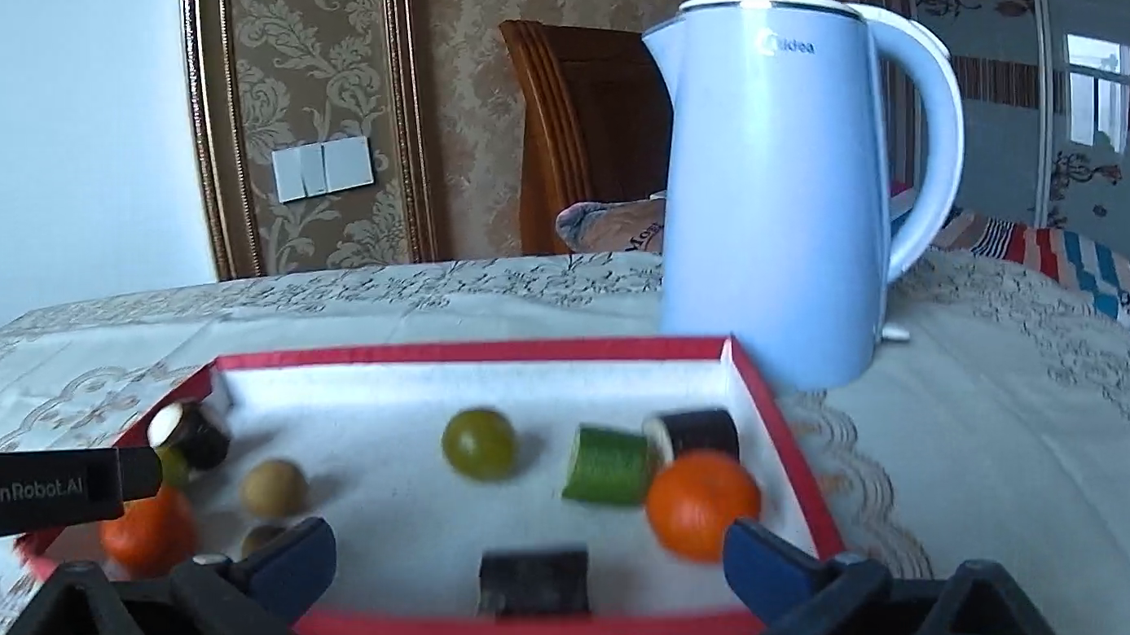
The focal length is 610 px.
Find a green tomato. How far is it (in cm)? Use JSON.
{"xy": [477, 435], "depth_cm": 26.0}
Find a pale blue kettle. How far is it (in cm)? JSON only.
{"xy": [784, 256], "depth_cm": 31.4}
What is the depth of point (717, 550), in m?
0.200
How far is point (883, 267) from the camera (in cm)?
32.8
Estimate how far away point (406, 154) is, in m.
1.041
